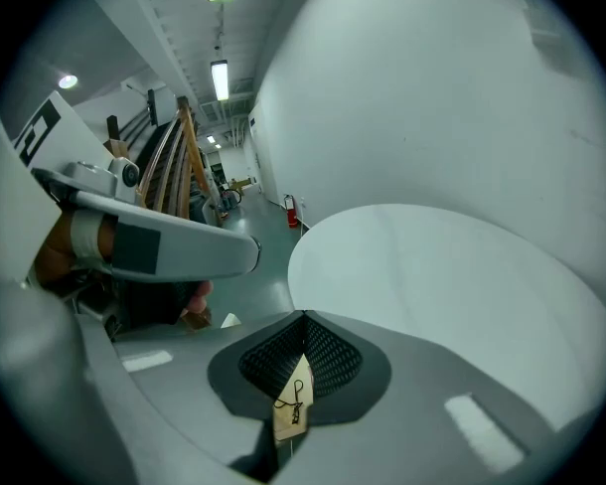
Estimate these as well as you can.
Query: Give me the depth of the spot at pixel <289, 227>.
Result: ~2.11 metres
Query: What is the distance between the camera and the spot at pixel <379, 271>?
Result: ~0.23 metres
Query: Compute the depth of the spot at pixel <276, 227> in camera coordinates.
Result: ~2.25 metres
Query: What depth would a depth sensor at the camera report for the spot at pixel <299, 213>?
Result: ~1.94 metres
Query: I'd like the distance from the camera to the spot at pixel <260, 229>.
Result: ~2.29 metres
